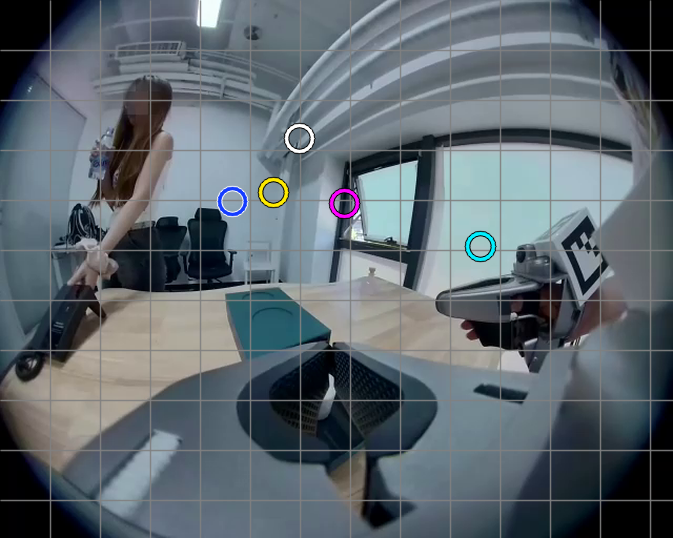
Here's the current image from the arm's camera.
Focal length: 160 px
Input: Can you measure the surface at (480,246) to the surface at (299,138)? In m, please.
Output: Roughly 1.9 metres
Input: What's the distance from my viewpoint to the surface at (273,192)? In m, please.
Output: Roughly 2.2 metres
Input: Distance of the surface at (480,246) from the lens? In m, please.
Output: Roughly 0.8 metres
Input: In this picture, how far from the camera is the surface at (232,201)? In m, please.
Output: Roughly 1.9 metres
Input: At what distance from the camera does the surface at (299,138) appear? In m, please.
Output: Roughly 1.4 metres
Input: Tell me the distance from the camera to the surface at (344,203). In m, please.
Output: Roughly 1.7 metres
